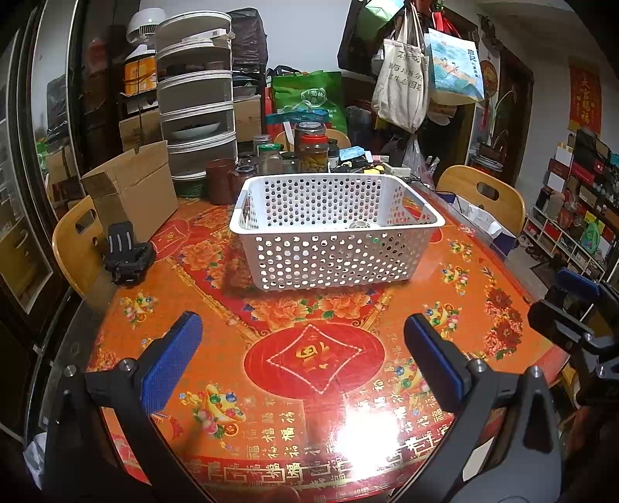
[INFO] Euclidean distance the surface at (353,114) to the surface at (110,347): 140.5 centimetres.
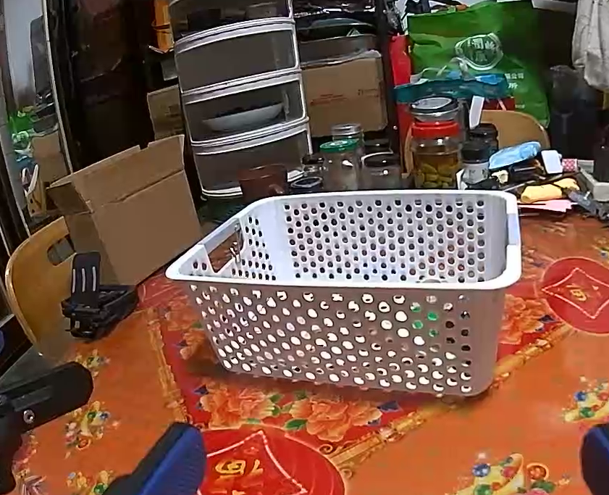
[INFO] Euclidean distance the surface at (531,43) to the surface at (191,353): 116.9 centimetres.
